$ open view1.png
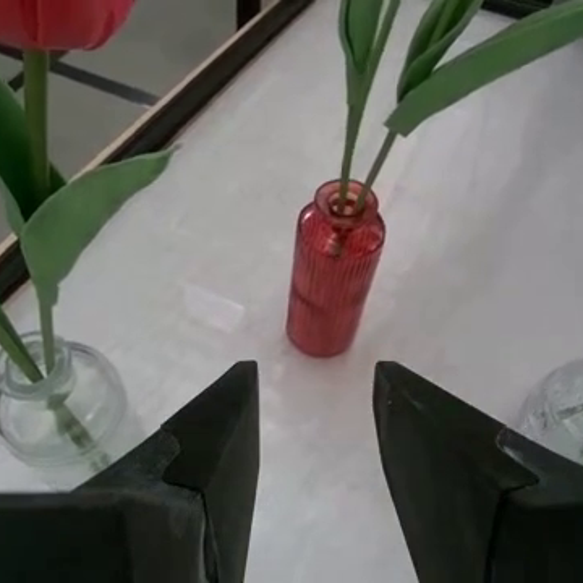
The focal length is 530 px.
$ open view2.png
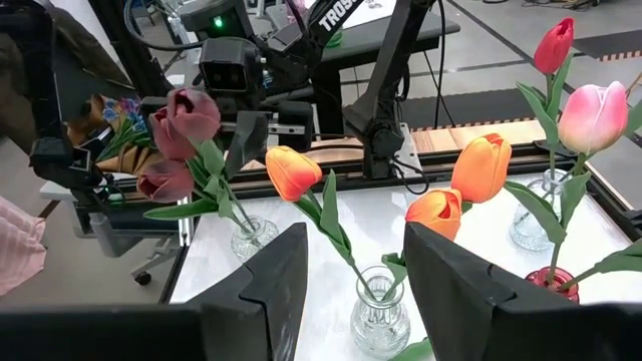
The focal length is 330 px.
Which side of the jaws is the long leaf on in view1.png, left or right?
right
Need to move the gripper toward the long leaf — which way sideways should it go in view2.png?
right
